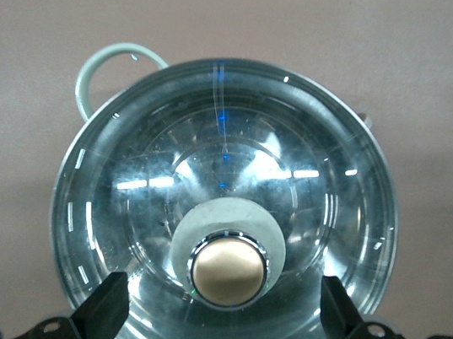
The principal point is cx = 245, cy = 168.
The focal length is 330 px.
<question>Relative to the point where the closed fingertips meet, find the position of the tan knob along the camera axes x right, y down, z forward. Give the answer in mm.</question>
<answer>(2, -11, 6)</answer>
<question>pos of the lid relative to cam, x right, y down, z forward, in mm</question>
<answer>(29, 4, 242)</answer>
